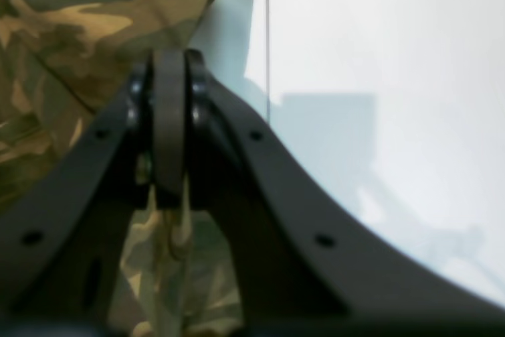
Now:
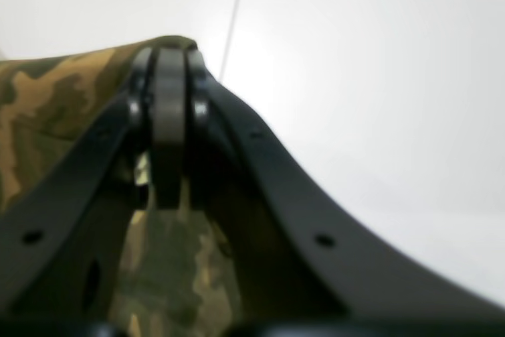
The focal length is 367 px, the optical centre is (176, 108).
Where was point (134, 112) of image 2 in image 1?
on the gripper
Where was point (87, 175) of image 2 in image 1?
on the gripper
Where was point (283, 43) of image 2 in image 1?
out of view
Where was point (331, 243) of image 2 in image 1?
on the gripper
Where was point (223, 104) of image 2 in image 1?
on the gripper
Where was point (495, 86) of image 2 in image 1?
out of view
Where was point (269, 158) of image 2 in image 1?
on the gripper
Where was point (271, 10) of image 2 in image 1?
out of view
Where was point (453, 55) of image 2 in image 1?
out of view
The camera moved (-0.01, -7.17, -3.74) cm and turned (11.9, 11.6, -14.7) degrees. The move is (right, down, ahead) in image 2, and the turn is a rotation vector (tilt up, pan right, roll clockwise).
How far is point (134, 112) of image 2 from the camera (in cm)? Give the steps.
Match in image 1: it moves with the camera, so can't triangulate
Estimated depth: about 9.1 cm
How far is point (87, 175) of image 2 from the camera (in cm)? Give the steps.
Match in image 1: it moves with the camera, so can't triangulate
Estimated depth: about 7.2 cm
